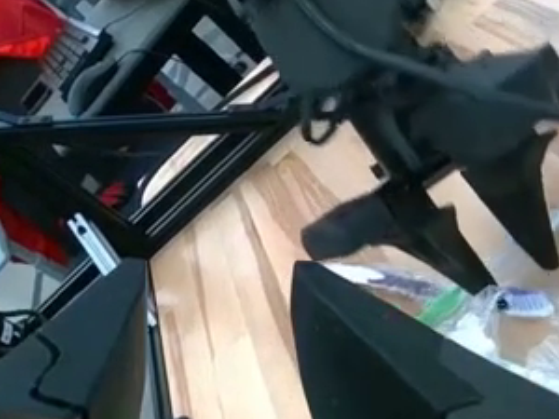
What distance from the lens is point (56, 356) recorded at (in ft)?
0.22

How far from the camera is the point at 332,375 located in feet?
0.29

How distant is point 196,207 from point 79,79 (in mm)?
478

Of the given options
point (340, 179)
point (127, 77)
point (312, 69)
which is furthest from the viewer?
point (127, 77)

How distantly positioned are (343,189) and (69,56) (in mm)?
880

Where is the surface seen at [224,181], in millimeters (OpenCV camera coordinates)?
(-64, -32, 692)

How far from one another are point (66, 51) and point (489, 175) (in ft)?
3.69

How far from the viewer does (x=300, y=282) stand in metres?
0.10

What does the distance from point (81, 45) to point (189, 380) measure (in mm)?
877

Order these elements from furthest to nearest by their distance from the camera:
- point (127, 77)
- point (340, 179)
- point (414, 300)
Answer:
point (127, 77) → point (340, 179) → point (414, 300)

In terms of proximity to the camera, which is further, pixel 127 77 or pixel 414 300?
pixel 127 77

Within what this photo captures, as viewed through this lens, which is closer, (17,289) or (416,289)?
(416,289)

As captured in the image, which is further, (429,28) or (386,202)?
(429,28)

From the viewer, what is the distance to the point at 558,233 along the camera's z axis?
40.9cm

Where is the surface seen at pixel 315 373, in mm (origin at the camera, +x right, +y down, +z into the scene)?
(5, 25, 96)

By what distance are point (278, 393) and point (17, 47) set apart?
1.37 m

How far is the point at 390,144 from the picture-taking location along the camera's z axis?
349mm

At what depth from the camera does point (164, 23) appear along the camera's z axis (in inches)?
39.76

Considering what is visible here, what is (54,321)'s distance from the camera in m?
0.08

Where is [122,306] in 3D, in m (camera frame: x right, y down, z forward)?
(-0.022, 0.014, 0.083)

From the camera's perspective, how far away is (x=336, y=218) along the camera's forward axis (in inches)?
12.76

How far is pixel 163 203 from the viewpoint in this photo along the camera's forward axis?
734 millimetres

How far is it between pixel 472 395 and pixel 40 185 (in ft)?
2.04
